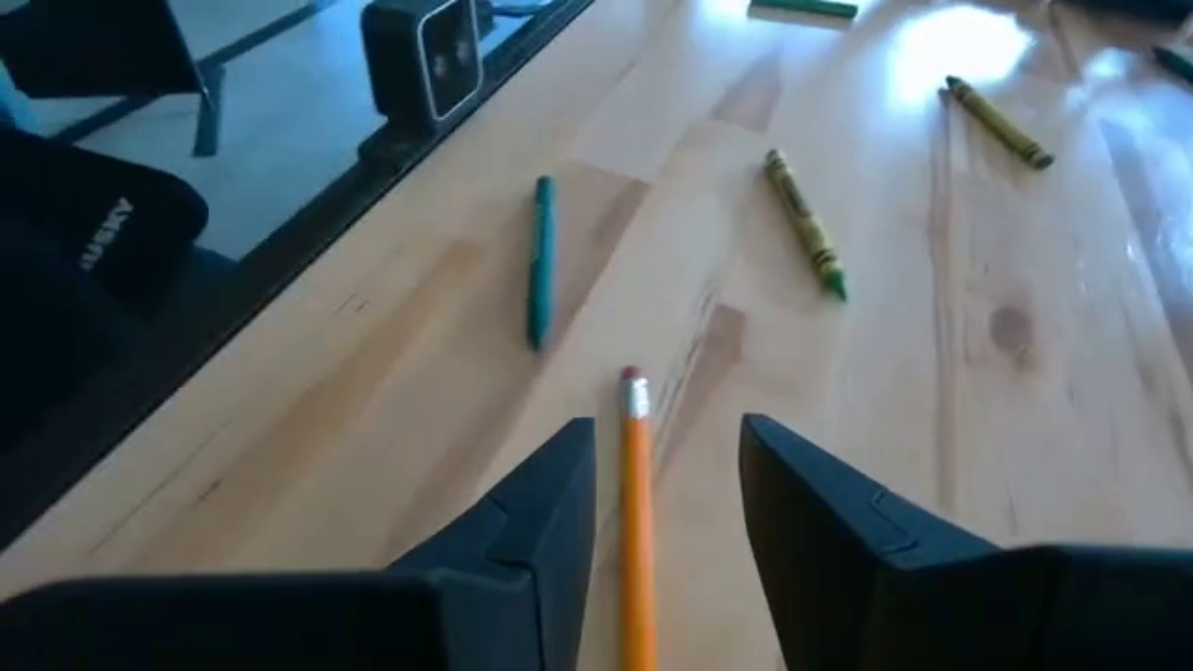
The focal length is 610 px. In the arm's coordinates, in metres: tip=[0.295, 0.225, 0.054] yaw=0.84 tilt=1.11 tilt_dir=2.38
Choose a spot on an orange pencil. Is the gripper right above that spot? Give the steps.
Orange pencil: at (634, 513)
Where the gripper would land: (633, 570)
Error right in the picture ≈ 0.001 m
Error up in the picture ≈ 0.016 m
Picture right, in the arm's axes = (cos(yaw), sin(yaw)) = (cos(0.84), sin(0.84)) = (0.667, 0.745)
Picture up, in the arm's axes = (-sin(yaw), cos(yaw)) = (-0.745, 0.667)
Move = error right × picture right + error up × picture up = 0.001 × (0.667, 0.745) + 0.016 × (-0.745, 0.667) = (-0.011, 0.011) m
Target = tip + move = (0.295, 0.225) + (-0.011, 0.011) = (0.284, 0.236) m
Distance to move = √((-0.011)² + 0.011²) = 0.016 m
Lined up (within 0.02 m)? 0.016 < 0.02, so yes
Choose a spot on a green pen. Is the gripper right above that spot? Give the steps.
Green pen: at (543, 280)
Where the gripper would land: (633, 570)
Error right in the picture ≈ -0.029 m
Error up in the picture ≈ 0.099 m
Picture right, in the arm's axes = (cos(yaw), sin(yaw)) = (cos(0.84), sin(0.84)) = (0.667, 0.745)
Picture up, in the arm's axes = (-sin(yaw), cos(yaw)) = (-0.745, 0.667)
Move = error right × picture right + error up × picture up = -0.029 × (0.667, 0.745) + 0.099 × (-0.745, 0.667) = (-0.093, 0.044) m
Target = tip + move = (0.295, 0.225) + (-0.093, 0.044) = (0.202, 0.269) m
Distance to move = √((-0.093)² + 0.044²) = 0.103 m
Lined up (within 0.02 m)? 0.103 ≥ 0.02, so no
